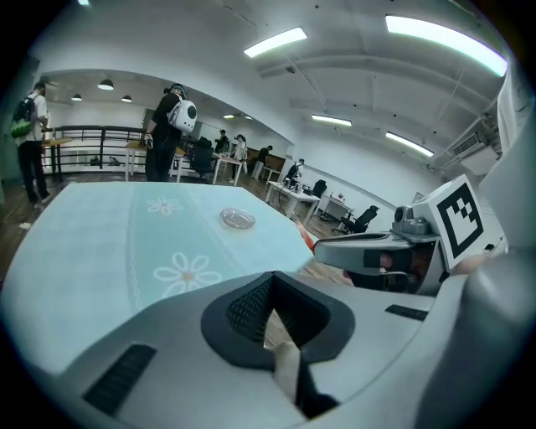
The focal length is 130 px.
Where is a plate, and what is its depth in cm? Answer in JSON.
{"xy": [238, 219], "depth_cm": 55.5}
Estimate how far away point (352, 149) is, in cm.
353.1
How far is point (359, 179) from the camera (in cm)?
348.1
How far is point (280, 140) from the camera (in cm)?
482.9
